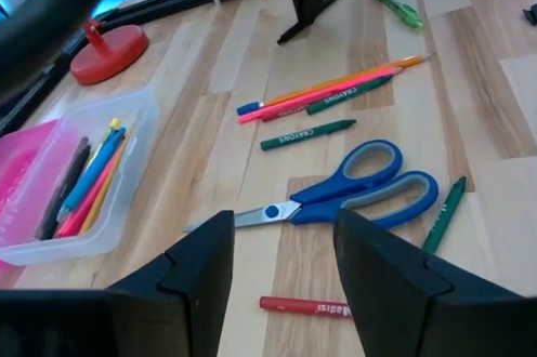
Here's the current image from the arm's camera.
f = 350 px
**Moving your eyes downward from the top of the picture, which do you hit first: the scissors or the red crayon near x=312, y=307?**
the scissors

**Annotating this image, I draw a line starting at the scissors and ending at the gripper. Does it head left or right?**
left

**If only the scissors can be moved, which way, left or right, should it go in the camera image to line up with the gripper?**
left

